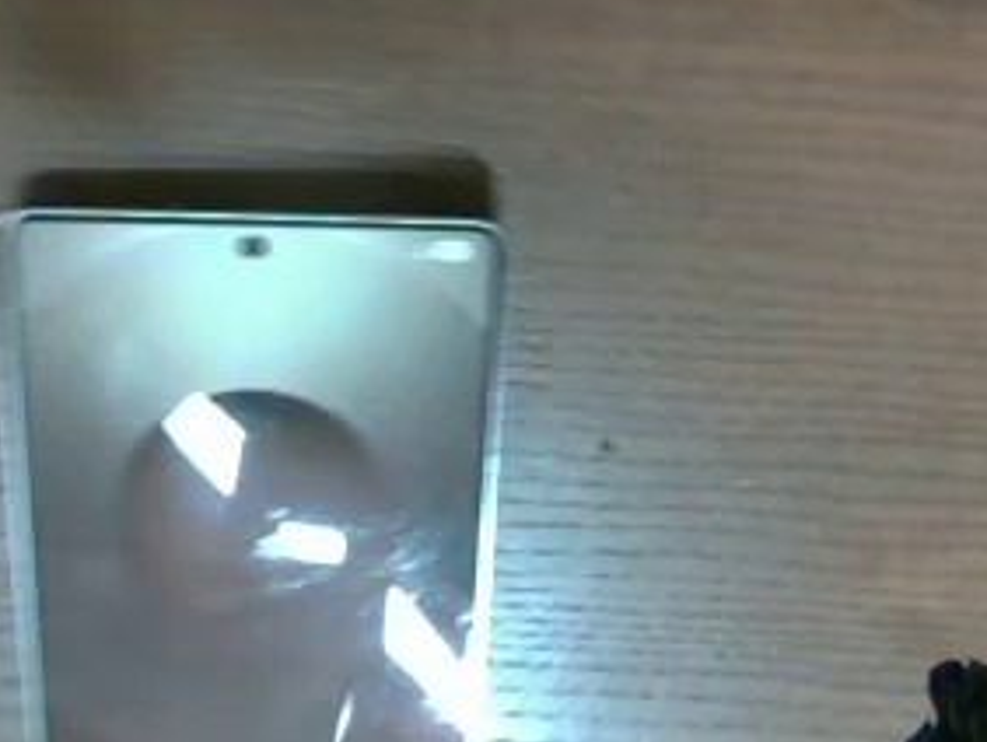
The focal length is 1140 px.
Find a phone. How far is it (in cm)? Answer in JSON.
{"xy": [239, 351], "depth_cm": 18.3}
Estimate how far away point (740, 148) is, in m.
0.184
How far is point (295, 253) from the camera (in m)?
0.176
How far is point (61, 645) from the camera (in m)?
0.201
